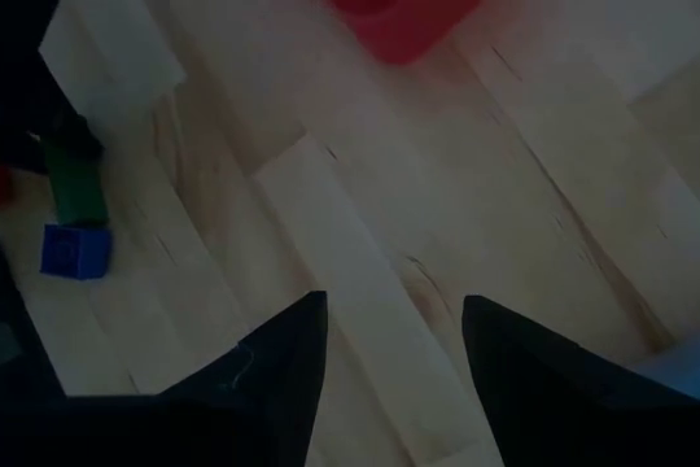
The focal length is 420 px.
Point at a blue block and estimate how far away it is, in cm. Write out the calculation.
Pixel: (75, 245)
Opposite edges: (74, 277), (78, 227)
Apparent size = sqrt((78 - 74)^2 + (277 - 227)^2) = 50 px
True size: about 3.1 cm
Depth = focal length * true size / apparent size = 420 * 3.1 / 50 = 26.0 cm
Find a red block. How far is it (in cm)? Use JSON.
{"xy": [401, 26], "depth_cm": 18.0}
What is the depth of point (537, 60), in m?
0.211
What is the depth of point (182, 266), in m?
0.265
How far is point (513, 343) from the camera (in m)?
0.079
